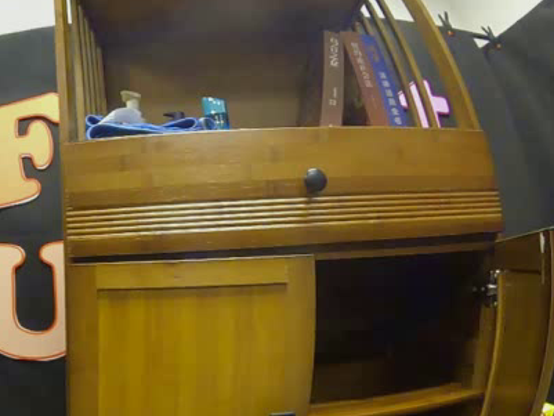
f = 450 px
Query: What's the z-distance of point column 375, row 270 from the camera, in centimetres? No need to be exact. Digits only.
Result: 89
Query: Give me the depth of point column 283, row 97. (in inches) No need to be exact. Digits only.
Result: 37
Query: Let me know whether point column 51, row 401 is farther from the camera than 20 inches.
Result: yes
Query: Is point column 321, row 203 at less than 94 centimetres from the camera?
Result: yes
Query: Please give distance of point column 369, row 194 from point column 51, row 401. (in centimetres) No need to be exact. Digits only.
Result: 86
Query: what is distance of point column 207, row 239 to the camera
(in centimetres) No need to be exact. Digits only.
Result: 48
